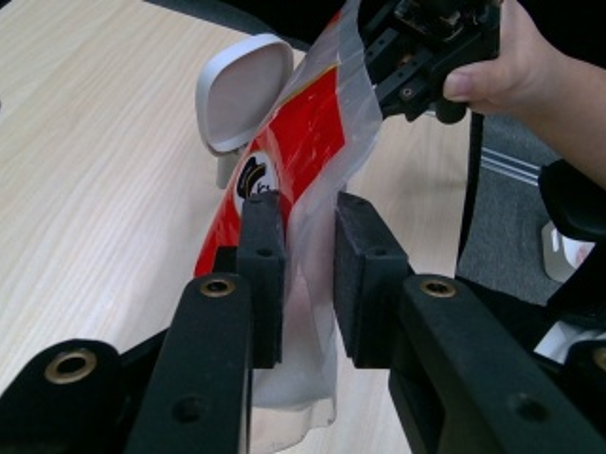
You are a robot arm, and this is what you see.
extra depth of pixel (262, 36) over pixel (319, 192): 15.0 centimetres
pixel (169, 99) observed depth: 45.4 centimetres
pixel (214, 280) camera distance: 7.8 centimetres
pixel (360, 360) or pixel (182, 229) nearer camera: pixel (360, 360)
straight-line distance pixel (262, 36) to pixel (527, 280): 114.3 centimetres
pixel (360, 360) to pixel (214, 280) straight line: 3.7 centimetres
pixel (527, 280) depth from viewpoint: 116.3 centimetres
